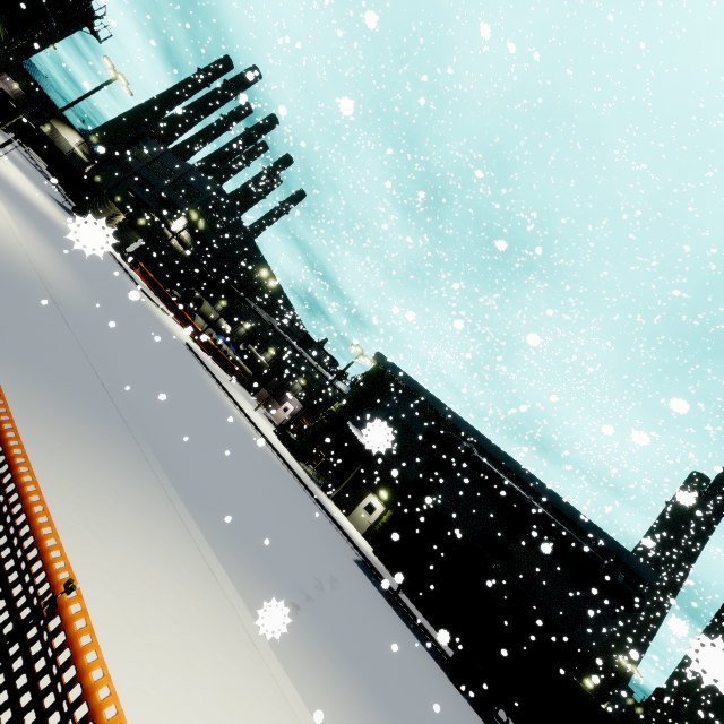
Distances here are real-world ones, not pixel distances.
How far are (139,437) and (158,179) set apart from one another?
2203 inches

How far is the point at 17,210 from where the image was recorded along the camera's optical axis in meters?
16.8

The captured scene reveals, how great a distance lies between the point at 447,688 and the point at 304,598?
8904mm

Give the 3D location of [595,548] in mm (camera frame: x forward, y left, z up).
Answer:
(21812, -14076, -11213)

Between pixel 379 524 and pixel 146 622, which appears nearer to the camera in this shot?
pixel 146 622

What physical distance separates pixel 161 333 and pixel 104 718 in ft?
82.7

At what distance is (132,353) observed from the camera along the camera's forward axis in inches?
544

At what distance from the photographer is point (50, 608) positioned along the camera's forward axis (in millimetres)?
2127

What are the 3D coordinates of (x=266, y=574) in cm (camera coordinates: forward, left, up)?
(827, 218, -485)

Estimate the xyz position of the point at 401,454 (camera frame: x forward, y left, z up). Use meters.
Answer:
(26.78, -2.89, -6.82)

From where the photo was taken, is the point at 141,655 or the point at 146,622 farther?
the point at 146,622

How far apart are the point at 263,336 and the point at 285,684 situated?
43.2 m

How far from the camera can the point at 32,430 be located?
497cm

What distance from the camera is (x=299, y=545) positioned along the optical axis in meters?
12.1

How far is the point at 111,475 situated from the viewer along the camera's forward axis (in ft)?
18.6

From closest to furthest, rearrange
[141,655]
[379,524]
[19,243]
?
[141,655] < [19,243] < [379,524]

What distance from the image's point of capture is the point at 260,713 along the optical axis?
4.36m

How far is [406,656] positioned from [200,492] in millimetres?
9405

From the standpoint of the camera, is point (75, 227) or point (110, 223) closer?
point (75, 227)

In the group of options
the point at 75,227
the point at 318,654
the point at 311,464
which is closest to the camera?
the point at 75,227

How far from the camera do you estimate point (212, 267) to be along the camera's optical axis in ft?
170

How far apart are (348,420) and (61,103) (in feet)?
292

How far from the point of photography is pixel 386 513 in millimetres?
24953
